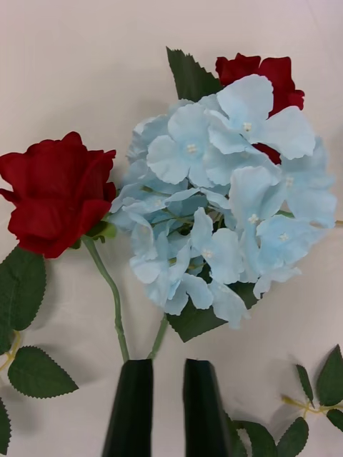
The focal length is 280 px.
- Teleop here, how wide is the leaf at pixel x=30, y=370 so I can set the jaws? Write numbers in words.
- Three centimetres
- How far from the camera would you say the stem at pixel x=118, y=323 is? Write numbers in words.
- Twenty-four centimetres
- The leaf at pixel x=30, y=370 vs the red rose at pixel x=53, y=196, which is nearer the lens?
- The red rose
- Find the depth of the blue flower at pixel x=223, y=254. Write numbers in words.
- Sixteen centimetres
